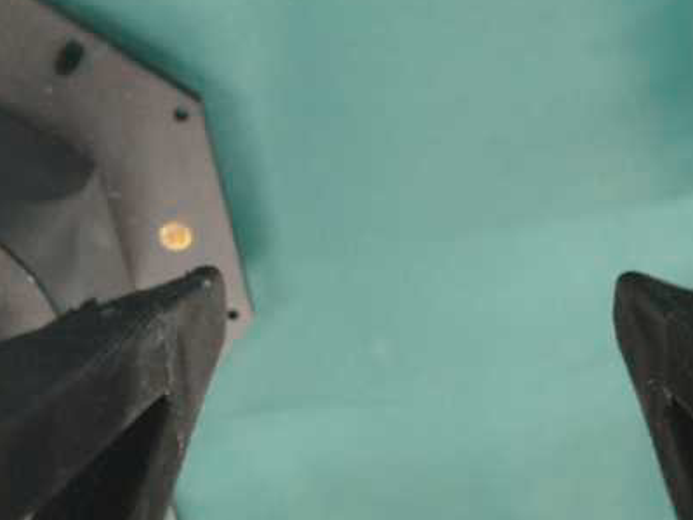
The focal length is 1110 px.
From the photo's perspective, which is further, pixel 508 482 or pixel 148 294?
pixel 508 482

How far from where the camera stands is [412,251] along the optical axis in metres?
0.421

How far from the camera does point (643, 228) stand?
41.8cm

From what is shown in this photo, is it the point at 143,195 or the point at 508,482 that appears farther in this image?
the point at 508,482

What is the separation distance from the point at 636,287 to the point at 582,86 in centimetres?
25.0

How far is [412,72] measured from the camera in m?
0.388

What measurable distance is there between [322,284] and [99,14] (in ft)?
0.420

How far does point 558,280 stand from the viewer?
428 mm

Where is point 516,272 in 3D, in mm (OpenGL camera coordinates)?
(66, -5, -426)

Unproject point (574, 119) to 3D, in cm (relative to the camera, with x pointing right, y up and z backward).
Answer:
(8.2, 5.1, -39.7)

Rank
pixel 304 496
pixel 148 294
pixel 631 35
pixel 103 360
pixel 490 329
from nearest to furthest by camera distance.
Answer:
pixel 103 360 → pixel 148 294 → pixel 631 35 → pixel 490 329 → pixel 304 496

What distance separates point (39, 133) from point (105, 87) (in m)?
0.032

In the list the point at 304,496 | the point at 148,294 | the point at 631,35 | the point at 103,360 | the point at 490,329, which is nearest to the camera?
the point at 103,360

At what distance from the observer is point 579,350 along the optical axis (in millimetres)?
443

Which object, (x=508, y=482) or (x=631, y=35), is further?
(x=508, y=482)

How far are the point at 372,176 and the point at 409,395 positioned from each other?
0.323ft

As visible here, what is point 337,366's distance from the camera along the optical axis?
44.5 centimetres

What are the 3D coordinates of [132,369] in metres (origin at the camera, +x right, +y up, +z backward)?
(-0.025, -0.013, -0.129)

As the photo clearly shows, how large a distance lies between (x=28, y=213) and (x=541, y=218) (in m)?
0.185

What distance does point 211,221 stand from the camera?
0.399 m

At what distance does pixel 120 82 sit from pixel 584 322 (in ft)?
0.656

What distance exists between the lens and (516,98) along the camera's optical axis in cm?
39.3

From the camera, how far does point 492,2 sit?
0.377m
